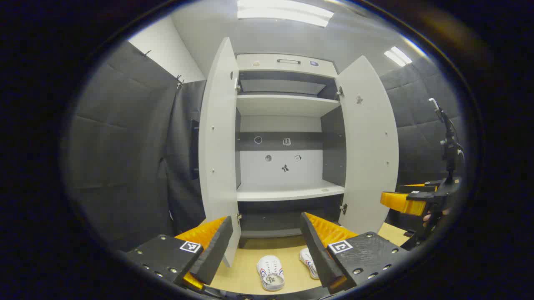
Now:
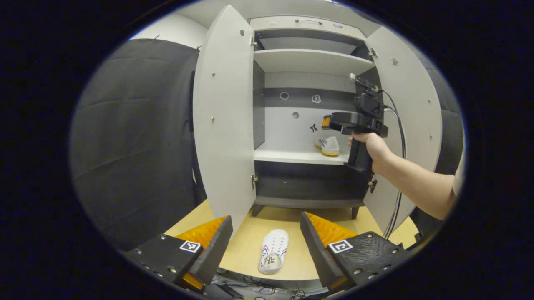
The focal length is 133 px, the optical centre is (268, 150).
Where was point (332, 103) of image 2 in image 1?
[301, 144]
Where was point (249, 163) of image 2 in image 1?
[234, 203]
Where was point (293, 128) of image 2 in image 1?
[266, 170]
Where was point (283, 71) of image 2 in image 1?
[257, 116]
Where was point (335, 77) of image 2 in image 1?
[304, 118]
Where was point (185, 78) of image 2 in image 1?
[165, 113]
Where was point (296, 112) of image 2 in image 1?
[269, 155]
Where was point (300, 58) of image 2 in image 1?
[274, 106]
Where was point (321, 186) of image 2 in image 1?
[298, 218]
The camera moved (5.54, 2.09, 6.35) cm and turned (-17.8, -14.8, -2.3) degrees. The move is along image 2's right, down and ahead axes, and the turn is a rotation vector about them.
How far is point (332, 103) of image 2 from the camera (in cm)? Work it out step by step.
Match in image 1: (301, 144)
Lens distortion: too large to triangulate
Depth ≈ 58.8 cm
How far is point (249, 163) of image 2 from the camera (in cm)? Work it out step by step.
Match in image 1: (234, 203)
Lens distortion: too large to triangulate
Depth ≈ 44.4 cm
